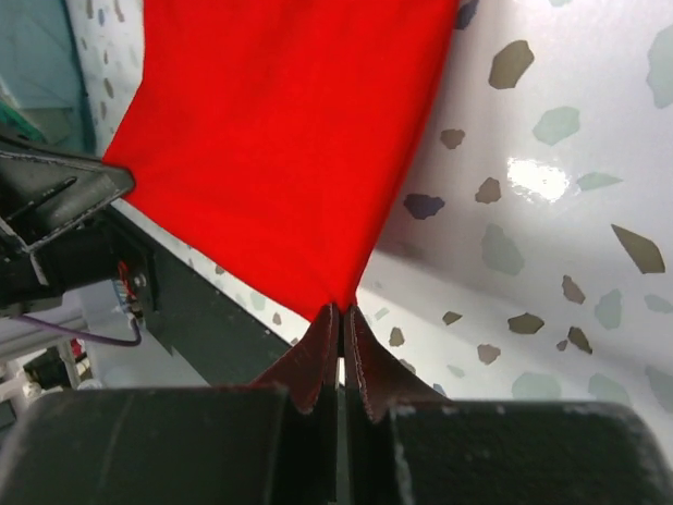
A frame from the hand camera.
Which one is closer up, the point at (465,119) or the point at (166,284)?
point at (465,119)
Which one is closer up, the point at (289,133) or the point at (359,45)?
point at (359,45)
Which one is closer up, the point at (377,382) or the point at (420,136)?
point at (377,382)
